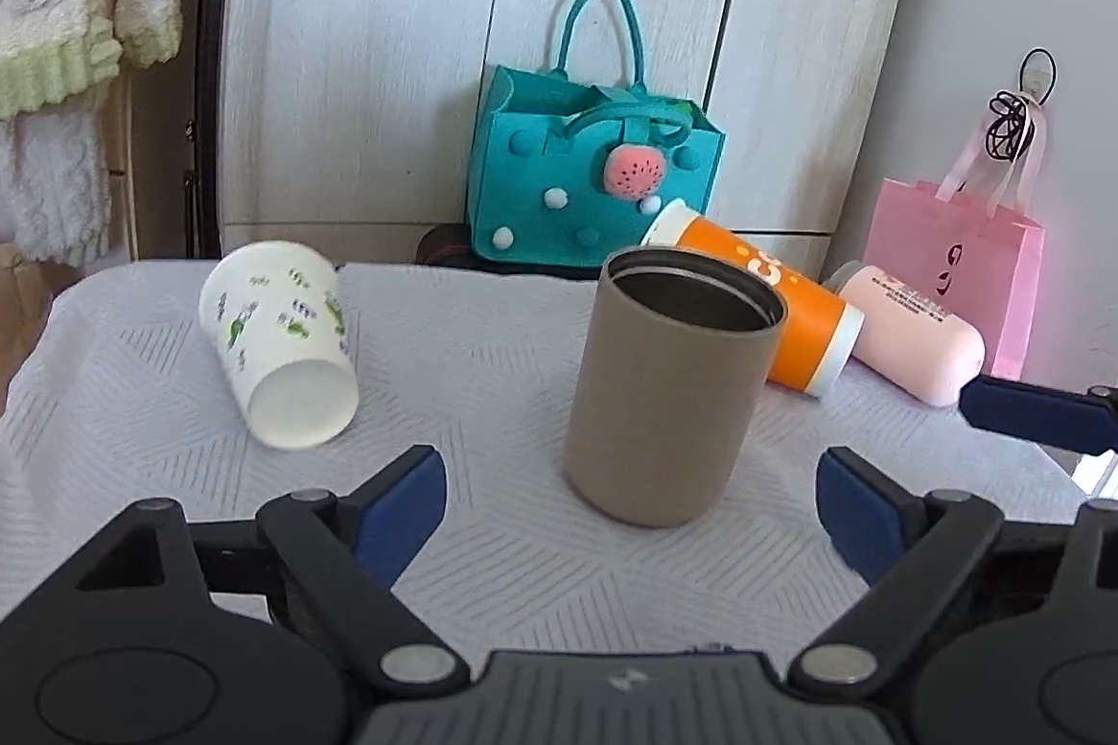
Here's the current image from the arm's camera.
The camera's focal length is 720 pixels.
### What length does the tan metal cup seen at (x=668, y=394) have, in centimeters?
Looks like 11 cm.

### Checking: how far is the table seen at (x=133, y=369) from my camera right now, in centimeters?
I'd say 29 cm.

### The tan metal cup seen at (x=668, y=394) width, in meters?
0.07 m or so.

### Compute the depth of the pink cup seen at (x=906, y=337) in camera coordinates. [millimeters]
The pink cup seen at (x=906, y=337) sits about 429 mm away.

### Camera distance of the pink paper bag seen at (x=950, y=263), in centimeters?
95 cm from the camera.

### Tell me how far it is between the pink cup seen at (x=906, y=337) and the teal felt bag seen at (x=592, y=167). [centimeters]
47 cm or so.

